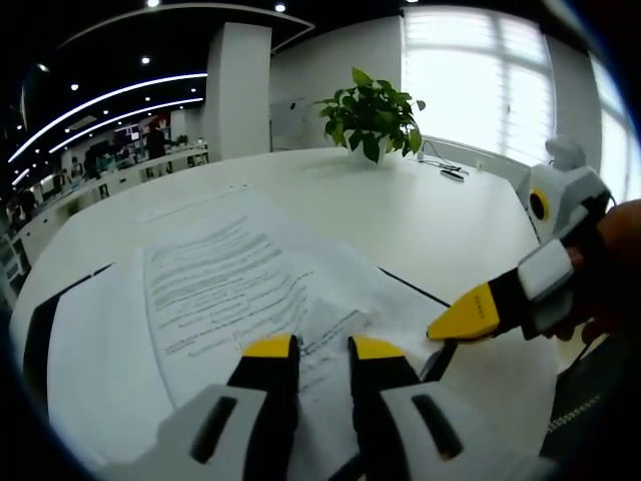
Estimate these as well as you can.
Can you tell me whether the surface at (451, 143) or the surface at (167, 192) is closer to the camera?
Pretty sure it's the surface at (167, 192).
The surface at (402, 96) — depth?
It's about 569 mm away.
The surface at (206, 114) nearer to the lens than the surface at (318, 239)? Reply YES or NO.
NO
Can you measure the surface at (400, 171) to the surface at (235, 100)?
I get 2450 mm.
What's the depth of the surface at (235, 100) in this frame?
Maybe 2040 mm.
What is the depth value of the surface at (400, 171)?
The camera is 654 mm from the surface at (400, 171).
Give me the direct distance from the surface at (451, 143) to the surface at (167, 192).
roughly 2266 mm
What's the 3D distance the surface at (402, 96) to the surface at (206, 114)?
It's about 2829 mm.
